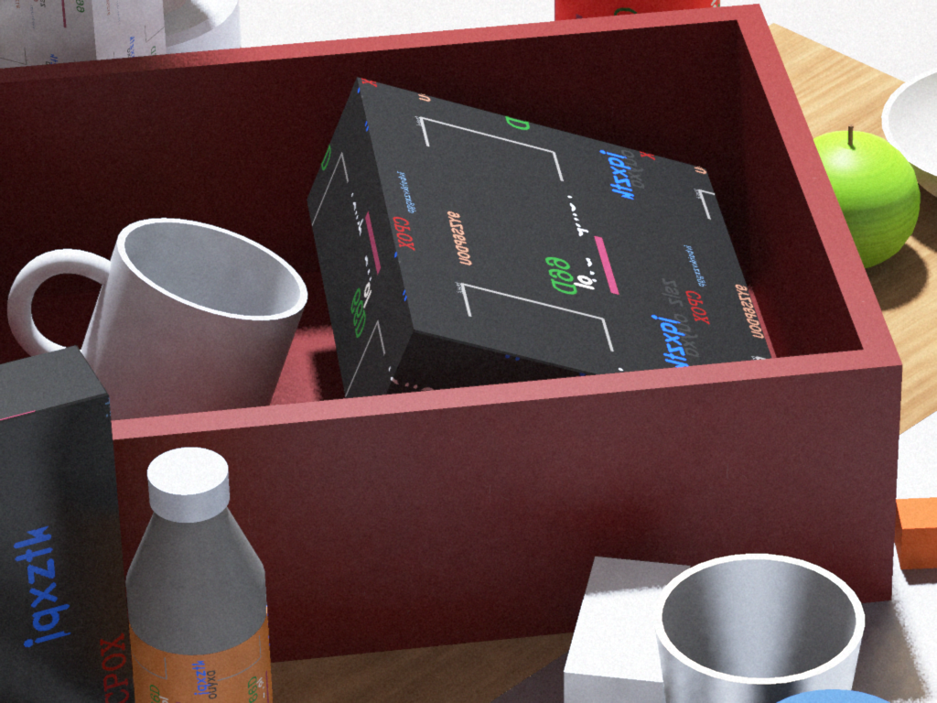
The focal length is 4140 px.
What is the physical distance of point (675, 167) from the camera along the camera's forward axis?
189.5 cm

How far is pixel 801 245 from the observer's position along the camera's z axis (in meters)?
1.80

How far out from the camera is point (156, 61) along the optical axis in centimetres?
188.7

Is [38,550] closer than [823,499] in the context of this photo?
Yes

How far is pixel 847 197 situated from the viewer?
1910mm

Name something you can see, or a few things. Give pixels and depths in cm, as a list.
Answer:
- box (514, 252): 177.1 cm
- block (619, 634): 164.6 cm

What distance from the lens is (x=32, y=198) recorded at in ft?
6.26

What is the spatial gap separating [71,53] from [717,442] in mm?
415

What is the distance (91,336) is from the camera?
175.0 centimetres

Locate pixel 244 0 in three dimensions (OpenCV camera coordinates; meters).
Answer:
(-0.118, -0.184, 2.176)

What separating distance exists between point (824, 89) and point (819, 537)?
1.403 feet

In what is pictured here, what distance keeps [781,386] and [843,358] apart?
0.03 meters

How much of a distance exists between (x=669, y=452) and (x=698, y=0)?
1.166 ft

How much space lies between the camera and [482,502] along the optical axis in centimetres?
168.3

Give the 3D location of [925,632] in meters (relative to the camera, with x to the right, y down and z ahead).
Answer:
(0.190, 0.117, 1.723)

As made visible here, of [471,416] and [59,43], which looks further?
[59,43]

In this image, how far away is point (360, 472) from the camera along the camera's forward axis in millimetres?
1667

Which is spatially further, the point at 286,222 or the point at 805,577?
the point at 286,222
